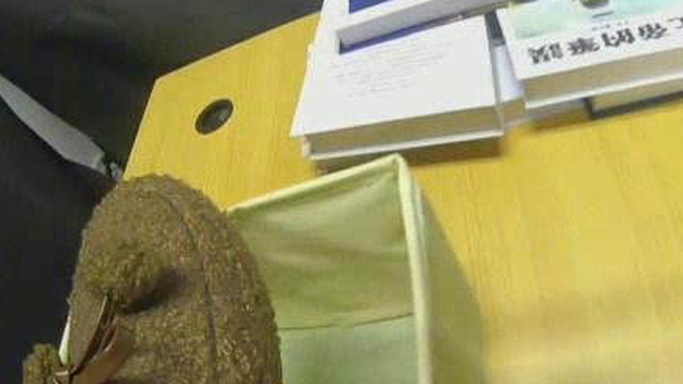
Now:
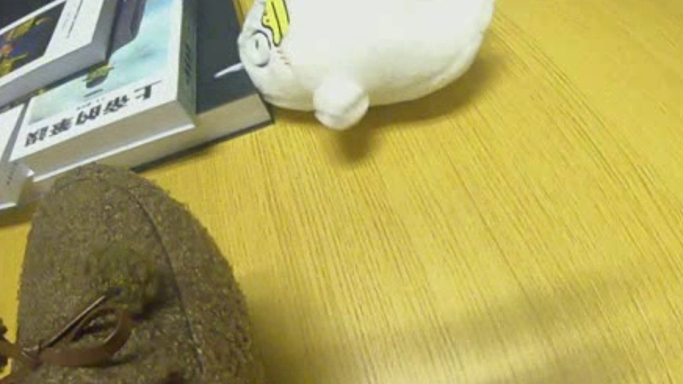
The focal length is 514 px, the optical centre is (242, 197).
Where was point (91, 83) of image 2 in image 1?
[590, 4]
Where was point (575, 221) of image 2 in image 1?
out of view
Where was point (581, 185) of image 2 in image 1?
out of view
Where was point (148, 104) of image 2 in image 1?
out of view
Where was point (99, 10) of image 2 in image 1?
out of view
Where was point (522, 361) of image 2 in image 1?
out of view
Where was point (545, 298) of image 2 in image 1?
out of view
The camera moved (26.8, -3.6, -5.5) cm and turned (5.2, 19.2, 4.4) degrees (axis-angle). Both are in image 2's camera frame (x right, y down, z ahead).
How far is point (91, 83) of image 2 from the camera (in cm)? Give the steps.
Match in image 1: (590, 4)
Lens distortion: too large to triangulate
Depth ≈ 43.2 cm
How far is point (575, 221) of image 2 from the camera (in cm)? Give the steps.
Match in image 1: out of view, so can't triangulate
Depth ≈ 26.8 cm
